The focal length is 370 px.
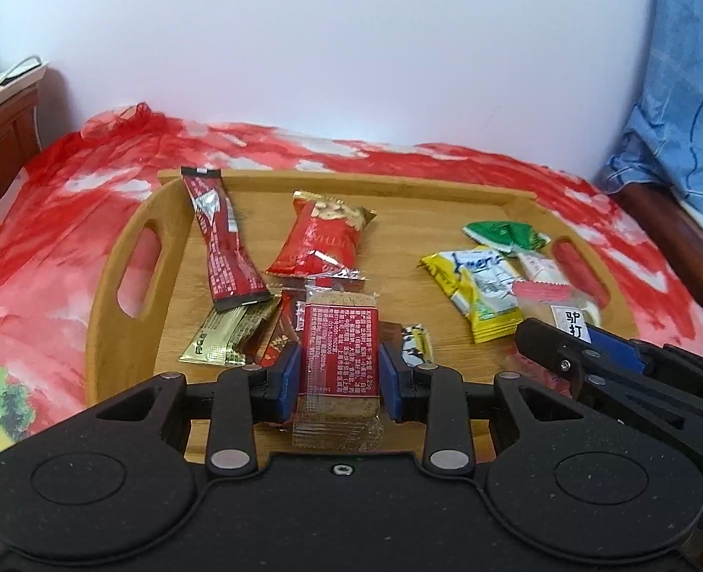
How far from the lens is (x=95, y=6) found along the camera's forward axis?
0.310 m

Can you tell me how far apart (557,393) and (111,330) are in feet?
0.655

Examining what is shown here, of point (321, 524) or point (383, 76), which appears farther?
point (383, 76)

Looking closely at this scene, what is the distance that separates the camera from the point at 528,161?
559mm

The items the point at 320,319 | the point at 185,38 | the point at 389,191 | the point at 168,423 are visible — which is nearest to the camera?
the point at 168,423

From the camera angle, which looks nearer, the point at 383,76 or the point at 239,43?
the point at 239,43

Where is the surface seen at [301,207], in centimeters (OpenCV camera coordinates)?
(-3.6, -5.6, 26.3)

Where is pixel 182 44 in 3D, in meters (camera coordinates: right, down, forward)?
(-0.227, -0.319, 0.386)

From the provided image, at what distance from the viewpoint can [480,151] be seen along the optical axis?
539 millimetres

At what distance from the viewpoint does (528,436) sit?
2.56 inches

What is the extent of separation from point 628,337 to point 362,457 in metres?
0.261

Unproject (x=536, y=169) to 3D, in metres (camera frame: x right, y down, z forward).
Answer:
(0.294, -0.179, 0.519)

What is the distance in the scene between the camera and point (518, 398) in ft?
0.272

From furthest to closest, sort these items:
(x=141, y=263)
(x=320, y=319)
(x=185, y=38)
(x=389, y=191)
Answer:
(x=185, y=38)
(x=389, y=191)
(x=141, y=263)
(x=320, y=319)

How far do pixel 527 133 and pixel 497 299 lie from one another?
42.8 centimetres

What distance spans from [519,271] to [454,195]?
0.380ft

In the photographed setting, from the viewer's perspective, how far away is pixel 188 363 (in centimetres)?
19.1

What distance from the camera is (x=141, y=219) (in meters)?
0.225

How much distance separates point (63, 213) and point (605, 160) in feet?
2.729

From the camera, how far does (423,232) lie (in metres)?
0.308

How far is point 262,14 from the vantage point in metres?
0.375

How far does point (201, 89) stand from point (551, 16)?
0.522m

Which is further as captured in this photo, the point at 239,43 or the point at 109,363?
the point at 239,43
